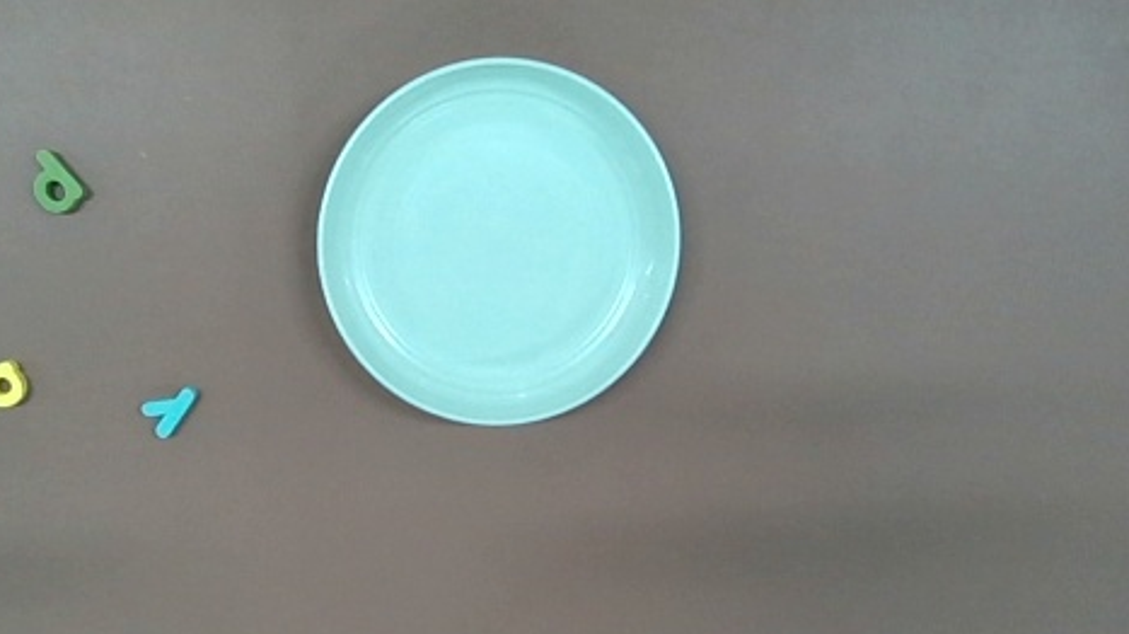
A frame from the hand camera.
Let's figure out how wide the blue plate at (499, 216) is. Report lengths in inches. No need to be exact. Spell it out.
Eight inches
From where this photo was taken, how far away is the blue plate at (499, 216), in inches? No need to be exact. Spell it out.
Twenty-one inches
